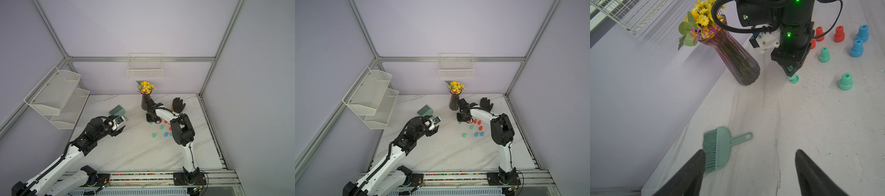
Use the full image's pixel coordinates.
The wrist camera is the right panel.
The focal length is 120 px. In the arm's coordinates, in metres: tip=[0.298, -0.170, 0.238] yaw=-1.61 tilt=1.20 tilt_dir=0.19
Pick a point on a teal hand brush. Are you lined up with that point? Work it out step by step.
Teal hand brush: at (718, 147)
Going straight down, the gripper lands at: (806, 176)
Offset right in the picture ≈ -0.241 m
Offset up in the picture ≈ 0.079 m
Picture right, in the arm's axes = (cos(yaw), sin(yaw)) = (cos(-1.61), sin(-1.61)) = (-0.039, -0.999)
Picture up, in the arm's axes = (-sin(yaw), cos(yaw)) = (0.999, -0.039)
Move = offset right * picture right + offset up * picture up = -0.241 * (-0.039, -0.999) + 0.079 * (0.999, -0.039) = (0.088, 0.238) m
New position = tip + move = (0.298, -0.170) + (0.088, 0.238) = (0.386, 0.068) m
Distance to move = sqrt(0.088^2 + 0.238^2) = 0.254 m
Lined up (within 0.02 m)? 0.254 >= 0.02, so no
